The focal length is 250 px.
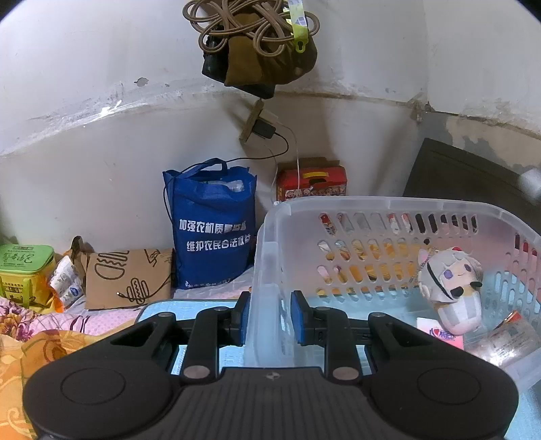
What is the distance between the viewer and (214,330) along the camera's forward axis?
0.265ft

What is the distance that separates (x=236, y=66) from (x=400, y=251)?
494 mm

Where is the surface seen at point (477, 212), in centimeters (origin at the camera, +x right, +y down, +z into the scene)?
(23.3, -3.3, 21.2)

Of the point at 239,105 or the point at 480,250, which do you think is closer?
the point at 480,250

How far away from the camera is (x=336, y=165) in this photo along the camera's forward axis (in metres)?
0.931

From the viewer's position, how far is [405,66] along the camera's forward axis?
2.600 ft

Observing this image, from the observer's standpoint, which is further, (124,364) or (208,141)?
(208,141)

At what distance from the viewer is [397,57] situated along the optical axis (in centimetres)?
76.2

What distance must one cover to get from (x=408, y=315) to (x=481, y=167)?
3.148 feet

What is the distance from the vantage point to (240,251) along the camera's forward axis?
2.512 feet

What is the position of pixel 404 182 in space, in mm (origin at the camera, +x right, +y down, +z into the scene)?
(671, -297, 1110)

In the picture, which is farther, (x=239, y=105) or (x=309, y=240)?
(x=239, y=105)

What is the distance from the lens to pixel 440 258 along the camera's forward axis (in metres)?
0.210

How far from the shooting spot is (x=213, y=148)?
0.734 m

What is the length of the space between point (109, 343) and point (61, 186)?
0.821m

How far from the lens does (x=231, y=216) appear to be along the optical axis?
0.694 m

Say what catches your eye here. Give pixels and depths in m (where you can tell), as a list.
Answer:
- brown paper bag (128, 279): 0.717 m
- dark headboard (473, 179): 0.760 m
- red gift box (311, 184): 0.872 m
- pink packet (439, 334)
- blue tote bag (212, 226): 0.689 m
- green tin (25, 270)

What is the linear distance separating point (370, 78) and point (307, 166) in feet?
1.510
